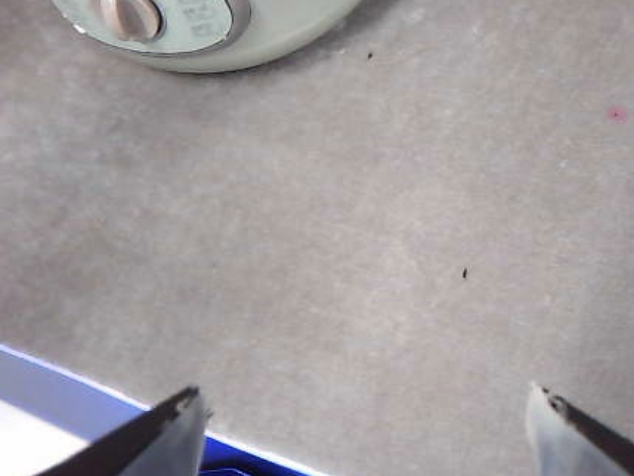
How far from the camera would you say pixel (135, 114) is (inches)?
18.1 in
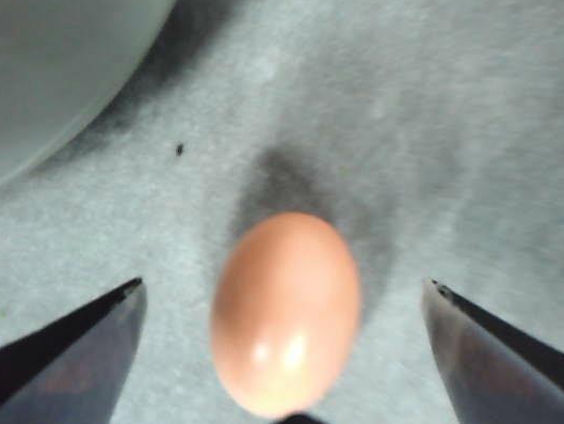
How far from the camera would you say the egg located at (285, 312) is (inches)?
5.0 in
